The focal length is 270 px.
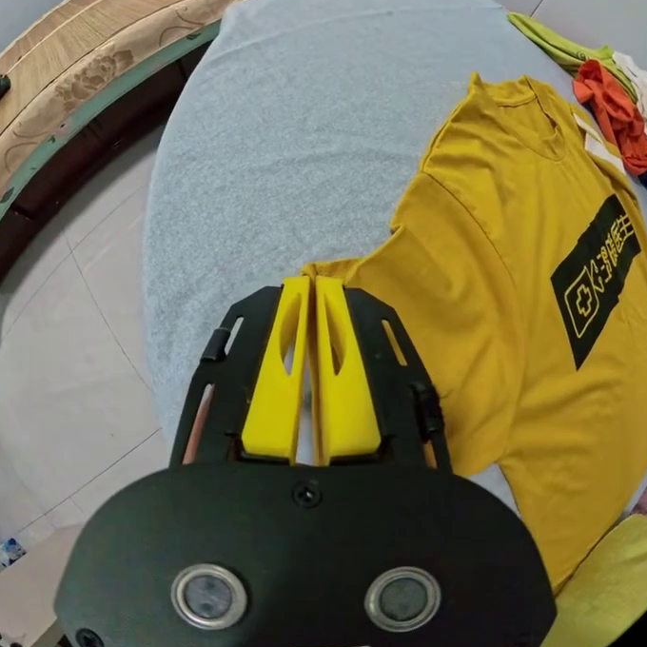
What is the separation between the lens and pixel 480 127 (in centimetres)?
19.4

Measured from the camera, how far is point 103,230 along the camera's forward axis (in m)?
0.874

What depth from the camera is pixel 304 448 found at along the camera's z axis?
0.174m

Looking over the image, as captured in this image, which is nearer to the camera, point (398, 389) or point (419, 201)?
point (398, 389)

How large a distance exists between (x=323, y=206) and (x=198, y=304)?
11.0 centimetres

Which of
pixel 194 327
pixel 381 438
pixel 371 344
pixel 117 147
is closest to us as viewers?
pixel 381 438

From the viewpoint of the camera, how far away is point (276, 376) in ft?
0.259

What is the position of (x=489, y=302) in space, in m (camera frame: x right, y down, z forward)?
(0.128, -0.013, 0.185)

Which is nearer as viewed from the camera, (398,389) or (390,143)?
(398,389)

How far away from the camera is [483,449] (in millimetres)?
179

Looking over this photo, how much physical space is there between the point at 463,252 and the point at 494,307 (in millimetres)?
49

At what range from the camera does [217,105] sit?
170 millimetres

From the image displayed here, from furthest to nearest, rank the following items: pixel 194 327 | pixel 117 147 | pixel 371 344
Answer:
pixel 117 147, pixel 194 327, pixel 371 344

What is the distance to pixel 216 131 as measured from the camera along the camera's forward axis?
16.9 centimetres

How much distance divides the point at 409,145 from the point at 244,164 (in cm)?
14.0

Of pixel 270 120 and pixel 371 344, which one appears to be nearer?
pixel 371 344

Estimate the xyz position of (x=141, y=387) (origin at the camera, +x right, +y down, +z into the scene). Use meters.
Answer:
(-0.694, 0.269, 0.887)

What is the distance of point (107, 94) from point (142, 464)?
4.755 feet

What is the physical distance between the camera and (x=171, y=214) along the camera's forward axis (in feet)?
0.540

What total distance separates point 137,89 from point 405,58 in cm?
116.8

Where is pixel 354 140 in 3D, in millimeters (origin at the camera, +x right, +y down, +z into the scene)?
(27, -146, 183)

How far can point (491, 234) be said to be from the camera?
0.606 feet

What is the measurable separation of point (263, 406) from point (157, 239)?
15.9 centimetres
